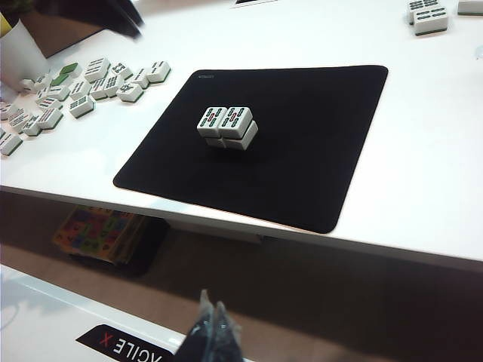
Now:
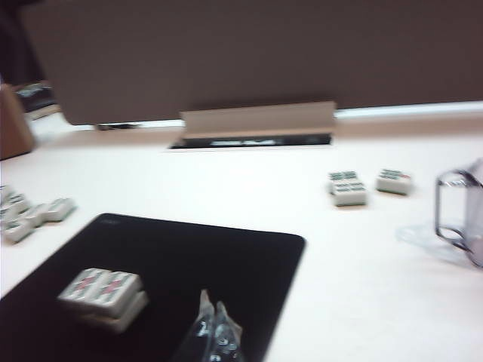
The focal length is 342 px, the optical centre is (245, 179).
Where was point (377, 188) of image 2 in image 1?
[458, 12]
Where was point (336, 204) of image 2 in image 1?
[416, 32]
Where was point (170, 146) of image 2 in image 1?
[236, 1]
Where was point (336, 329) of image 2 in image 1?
[416, 130]
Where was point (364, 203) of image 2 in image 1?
[445, 28]
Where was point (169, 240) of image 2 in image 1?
[262, 85]
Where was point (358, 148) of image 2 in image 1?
out of view
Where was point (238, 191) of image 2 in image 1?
[316, 34]
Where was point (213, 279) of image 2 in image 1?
[307, 108]
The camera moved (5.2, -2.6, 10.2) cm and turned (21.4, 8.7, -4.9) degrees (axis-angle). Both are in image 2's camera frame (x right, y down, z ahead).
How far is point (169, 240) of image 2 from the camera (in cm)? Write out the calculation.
In image 1: (262, 85)
Lens distortion: small
With the camera's turn undone = (262, 85) rotated by (-21.4, -8.7, 4.9) degrees = (212, 215)
Disparity in x = 212 - 169 = 43 px
Pixels from centre = 212 - 245 = -33 px
Depth = (focal length * move right - pixels from centre * move ahead) / disparity = (342 * 5.2 - (-33) * 10.2) / 43 = (1778.4 - (-336.6)) / 43 = 2115 / 43 = 49.2 cm
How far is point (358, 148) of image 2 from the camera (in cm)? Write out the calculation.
In image 1: out of view, so can't triangulate
Depth by eye ≈ 64.1 cm
